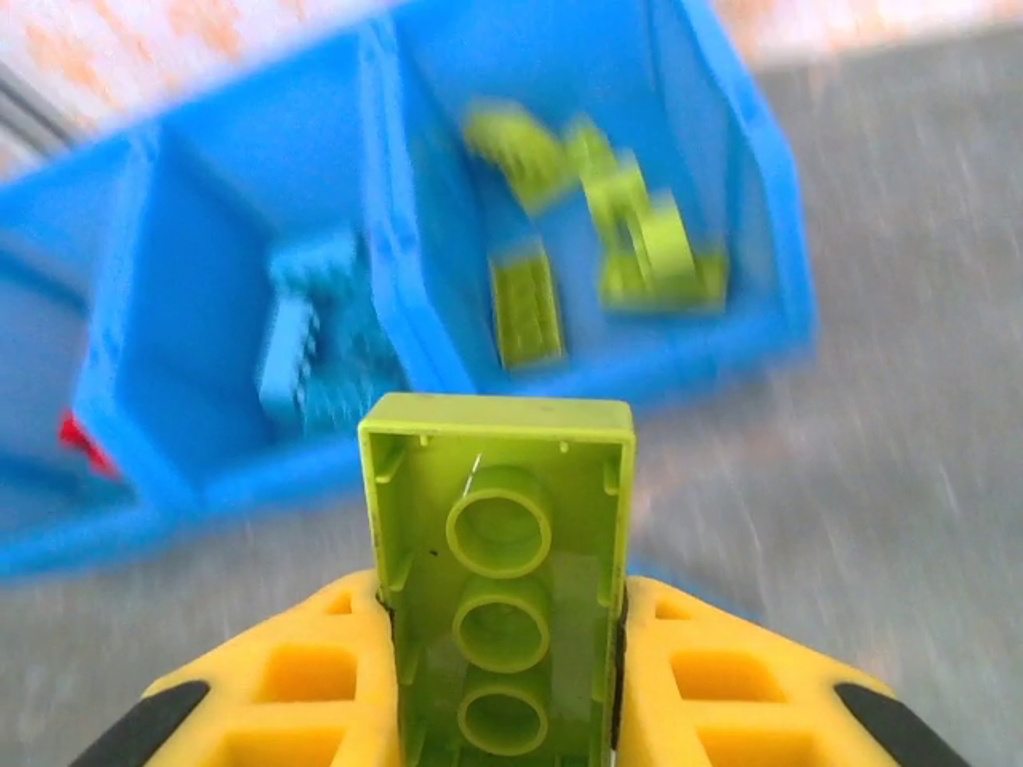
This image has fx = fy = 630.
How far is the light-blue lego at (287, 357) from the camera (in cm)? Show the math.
Actual size: about 7.6 cm
Opposite edges: (275, 421), (299, 297)
Size in the image = sqrt((299 - 275)^2 + (421 - 297)^2) = 126 px
Depth = focal length * actual size / size in the image = 630 * 7.6 / 126 = 38.0 cm
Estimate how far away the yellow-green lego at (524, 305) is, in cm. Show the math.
Actual size: about 3.4 cm
Opposite edges: (494, 310), (557, 301)
Size in the image = sqrt((557 - 494)^2 + (310 - 301)^2) = 64 px
Depth = focal length * actual size / size in the image = 630 * 3.4 / 64 = 33.5 cm
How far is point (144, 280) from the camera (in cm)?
32.1
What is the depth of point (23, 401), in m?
0.40
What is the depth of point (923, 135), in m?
0.33
